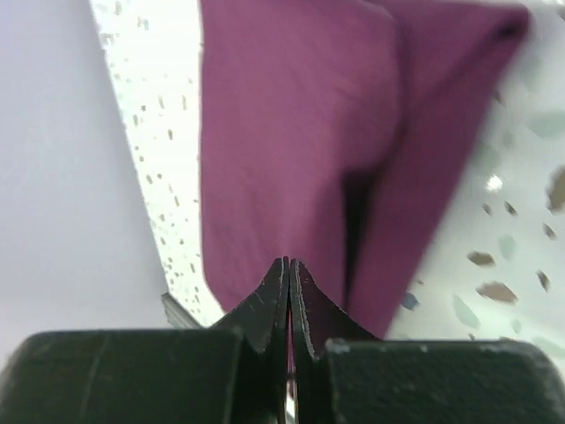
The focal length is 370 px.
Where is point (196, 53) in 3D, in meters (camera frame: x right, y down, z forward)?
(-0.088, -0.163, 0.387)

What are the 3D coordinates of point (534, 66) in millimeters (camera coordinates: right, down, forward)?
(108, -63, 157)

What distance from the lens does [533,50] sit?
156 millimetres

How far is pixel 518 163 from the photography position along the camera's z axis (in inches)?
6.83

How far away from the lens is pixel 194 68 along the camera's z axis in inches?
15.71

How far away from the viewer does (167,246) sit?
70.6 cm

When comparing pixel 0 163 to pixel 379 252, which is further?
pixel 0 163

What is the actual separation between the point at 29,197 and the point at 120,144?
0.597 ft

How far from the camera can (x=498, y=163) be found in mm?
181

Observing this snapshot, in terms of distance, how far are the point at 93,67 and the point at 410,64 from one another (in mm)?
666

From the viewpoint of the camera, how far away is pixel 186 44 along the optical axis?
397mm

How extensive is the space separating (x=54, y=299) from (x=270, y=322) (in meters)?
0.79

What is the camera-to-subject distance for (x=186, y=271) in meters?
0.66

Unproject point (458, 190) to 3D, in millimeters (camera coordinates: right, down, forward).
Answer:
(96, -12, 201)

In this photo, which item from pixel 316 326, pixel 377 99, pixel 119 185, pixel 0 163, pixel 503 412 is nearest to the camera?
pixel 503 412

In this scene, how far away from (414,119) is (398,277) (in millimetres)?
98

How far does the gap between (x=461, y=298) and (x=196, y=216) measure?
1.282ft

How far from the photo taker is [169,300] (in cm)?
82.8

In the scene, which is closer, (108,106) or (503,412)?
(503,412)

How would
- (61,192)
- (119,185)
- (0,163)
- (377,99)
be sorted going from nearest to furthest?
(377,99) → (0,163) → (61,192) → (119,185)

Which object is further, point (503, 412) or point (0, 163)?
point (0, 163)

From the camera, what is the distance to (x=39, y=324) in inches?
28.31

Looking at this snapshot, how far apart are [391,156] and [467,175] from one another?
0.04 metres
